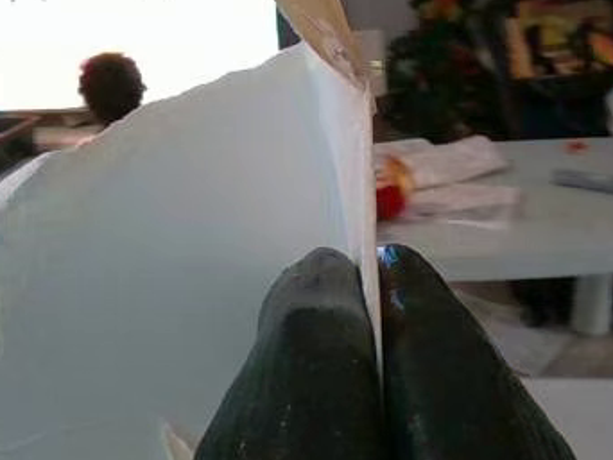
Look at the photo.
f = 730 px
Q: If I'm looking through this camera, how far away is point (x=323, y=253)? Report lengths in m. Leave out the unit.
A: 0.088
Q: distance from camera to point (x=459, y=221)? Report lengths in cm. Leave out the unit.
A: 106.0
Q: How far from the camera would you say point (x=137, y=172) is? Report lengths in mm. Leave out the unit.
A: 131
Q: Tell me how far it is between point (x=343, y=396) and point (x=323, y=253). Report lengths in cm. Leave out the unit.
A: 2.8
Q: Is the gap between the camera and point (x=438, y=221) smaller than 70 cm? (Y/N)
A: N
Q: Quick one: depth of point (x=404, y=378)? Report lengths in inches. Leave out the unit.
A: 2.6
